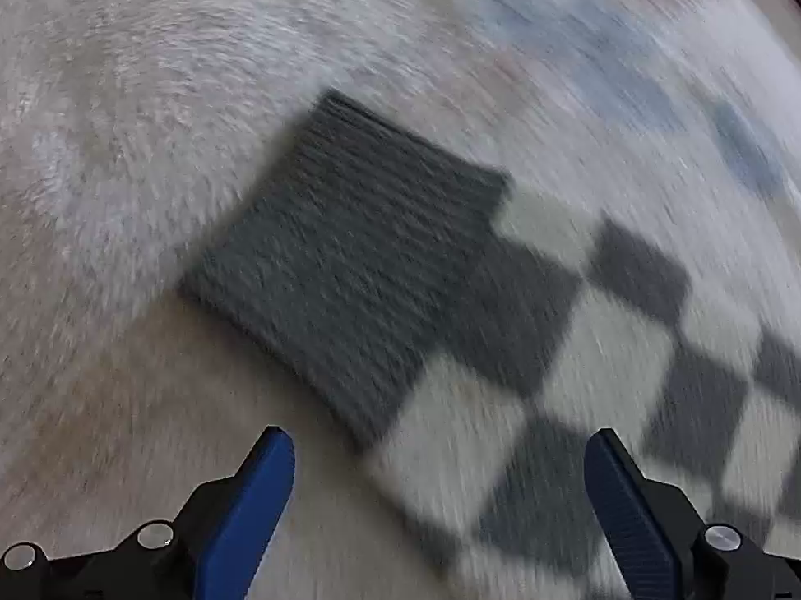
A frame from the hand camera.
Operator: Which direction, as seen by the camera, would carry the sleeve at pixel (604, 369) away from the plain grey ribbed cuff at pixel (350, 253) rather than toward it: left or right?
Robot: right
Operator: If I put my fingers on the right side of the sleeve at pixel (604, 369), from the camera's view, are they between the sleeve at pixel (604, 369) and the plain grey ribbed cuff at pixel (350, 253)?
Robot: no
